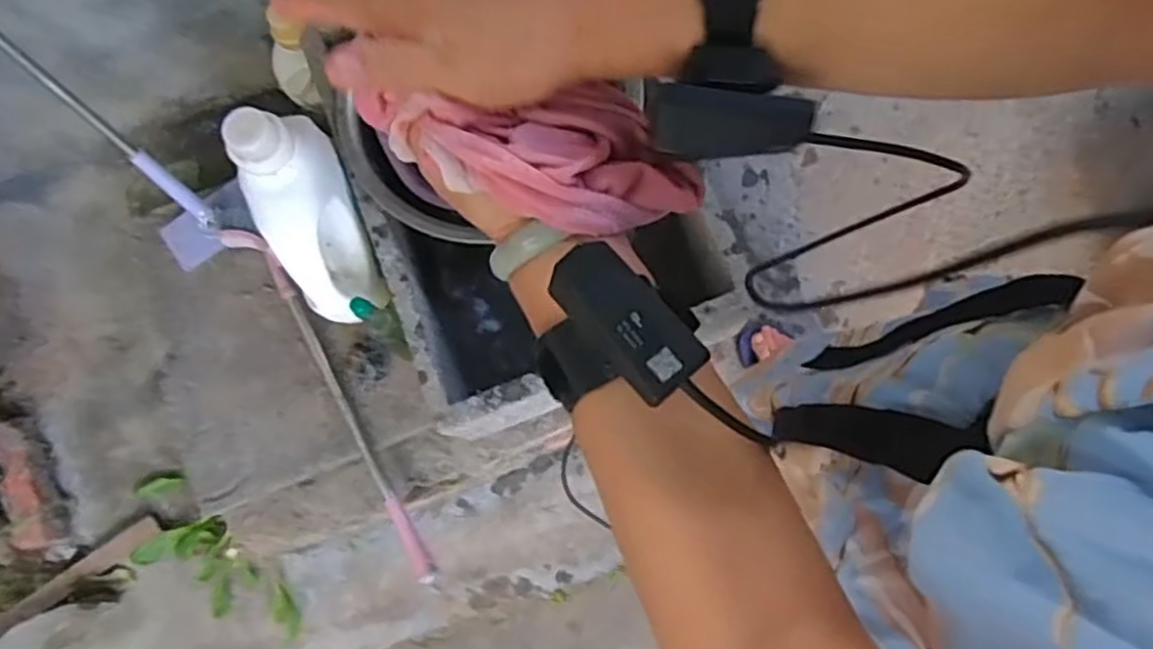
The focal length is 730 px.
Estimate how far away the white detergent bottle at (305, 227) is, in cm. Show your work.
Edge pixels: (264, 111), (348, 324)
Actual size ~ 28.6 cm
Size in pixels = sqrt((348 - 264)**2 + (324 - 111)**2) = 229 px
Depth = focal length * actual size / size in pixels = 730 * 28.6 / 229 = 91.2 cm
